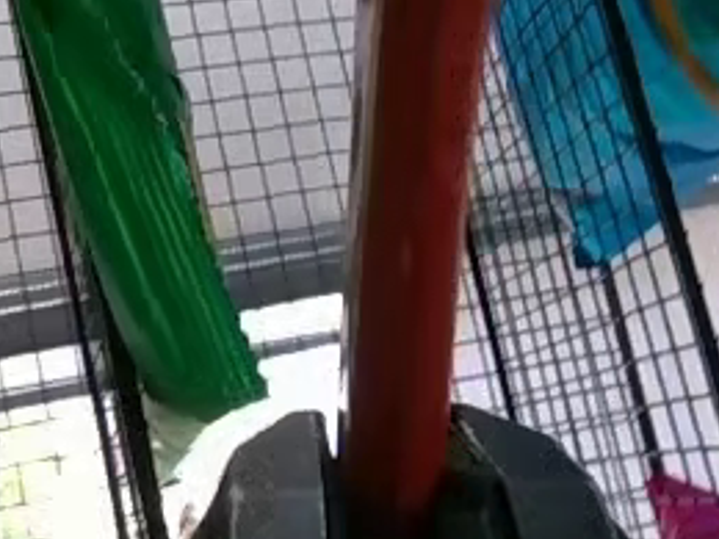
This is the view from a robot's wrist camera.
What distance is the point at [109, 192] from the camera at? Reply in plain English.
Somewhere near 6.1 inches.
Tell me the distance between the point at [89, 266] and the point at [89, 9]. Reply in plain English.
1.5 inches
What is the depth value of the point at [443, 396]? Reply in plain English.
The camera is 3.1 inches from the point at [443, 396].
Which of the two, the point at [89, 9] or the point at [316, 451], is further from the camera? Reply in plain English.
The farther one is the point at [89, 9].
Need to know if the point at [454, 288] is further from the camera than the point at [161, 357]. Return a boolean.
False
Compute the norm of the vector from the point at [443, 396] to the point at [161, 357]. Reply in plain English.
Somewhere around 3.3 inches.
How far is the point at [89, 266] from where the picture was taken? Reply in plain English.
Approximately 6.4 inches.
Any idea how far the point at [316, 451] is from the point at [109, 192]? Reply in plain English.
Roughly 3.1 inches.
